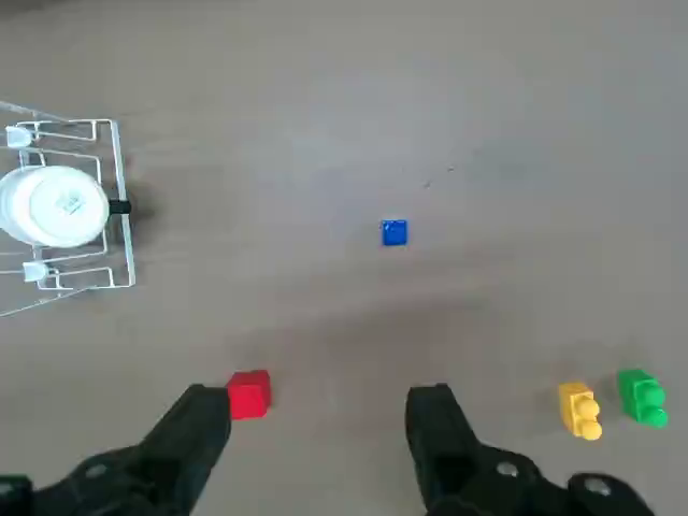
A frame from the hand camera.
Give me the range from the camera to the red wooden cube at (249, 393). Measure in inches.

About 21.5in

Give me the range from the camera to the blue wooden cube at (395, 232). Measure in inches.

About 21.2in

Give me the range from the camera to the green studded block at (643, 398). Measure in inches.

About 21.8in

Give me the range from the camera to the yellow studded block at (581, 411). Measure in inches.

About 21.8in

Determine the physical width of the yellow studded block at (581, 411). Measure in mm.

About 50mm

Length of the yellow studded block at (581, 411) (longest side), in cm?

About 7.1cm

